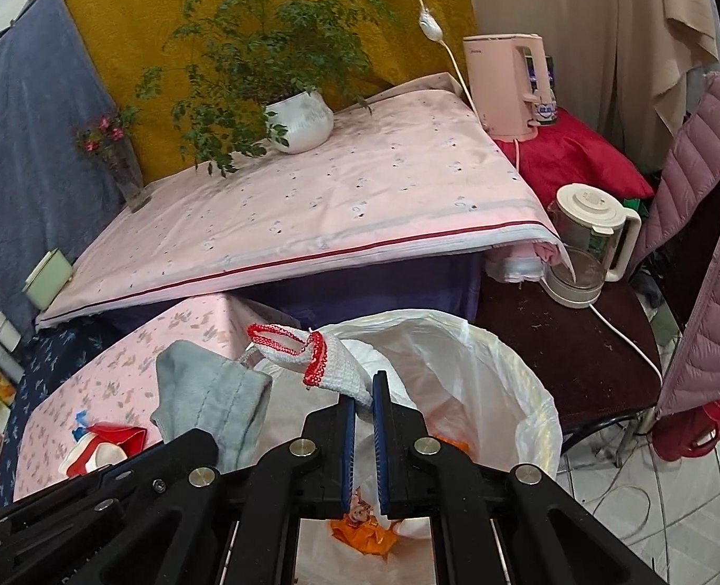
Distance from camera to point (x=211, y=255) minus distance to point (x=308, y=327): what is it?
about -286 millimetres
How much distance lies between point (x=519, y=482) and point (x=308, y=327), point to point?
about 694 millimetres
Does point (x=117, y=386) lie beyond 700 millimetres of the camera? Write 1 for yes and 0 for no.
0
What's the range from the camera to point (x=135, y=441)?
about 274 millimetres
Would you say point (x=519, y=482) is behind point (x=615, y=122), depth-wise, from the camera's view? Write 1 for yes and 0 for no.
0
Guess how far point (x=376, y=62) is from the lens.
about 715 millimetres
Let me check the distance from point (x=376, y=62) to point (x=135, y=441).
about 949 millimetres
